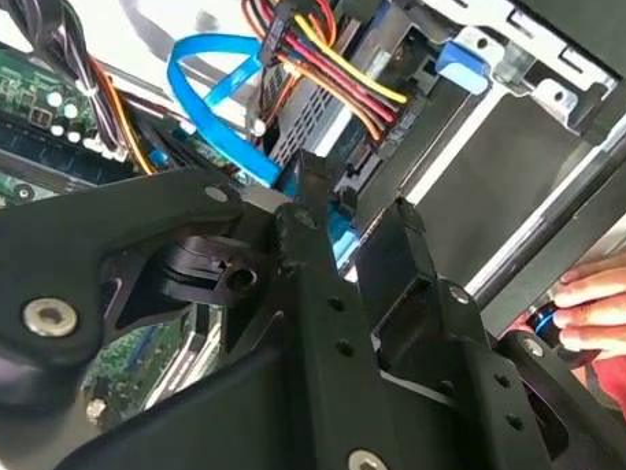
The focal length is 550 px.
Camera distance of the spot at pixel (360, 88)? Roughly is fine. Answer in a sentence.
In this image, the depth of the spot at pixel (360, 88) is roughly 17 centimetres.
I'm trying to figure out if the spot at pixel (114, 139) or the spot at pixel (267, 409) is closer to the camera. Which? Answer in a sentence.
Comparing how far the spot at pixel (114, 139) and the spot at pixel (267, 409) are from the camera, the nearer is the spot at pixel (267, 409).
How do the spot at pixel (263, 280) and the spot at pixel (621, 311) compare, which is closer to the camera? Answer in a sentence.
Comparing the spot at pixel (263, 280) and the spot at pixel (621, 311), the smaller distance from the camera belongs to the spot at pixel (263, 280).
